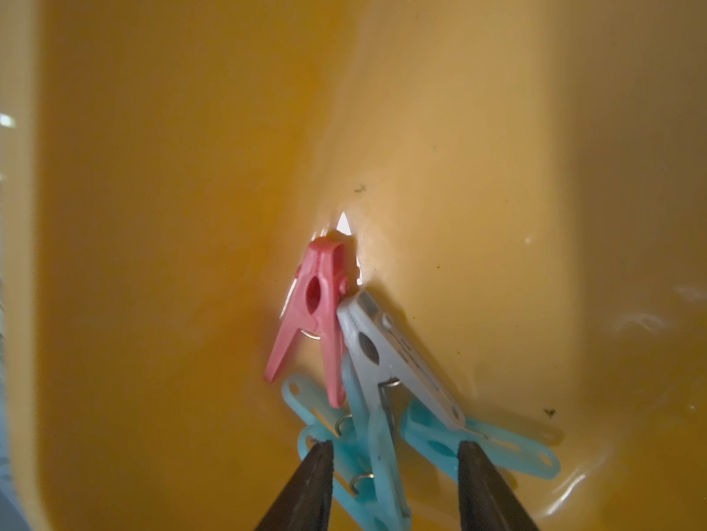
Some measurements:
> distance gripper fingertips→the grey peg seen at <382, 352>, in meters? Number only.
0.03
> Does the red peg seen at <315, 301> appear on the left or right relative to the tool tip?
left
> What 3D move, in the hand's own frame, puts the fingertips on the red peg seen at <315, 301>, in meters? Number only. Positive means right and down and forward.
[-0.03, -0.04, 0.03]
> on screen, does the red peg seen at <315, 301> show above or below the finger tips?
above
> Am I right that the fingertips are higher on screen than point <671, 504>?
yes
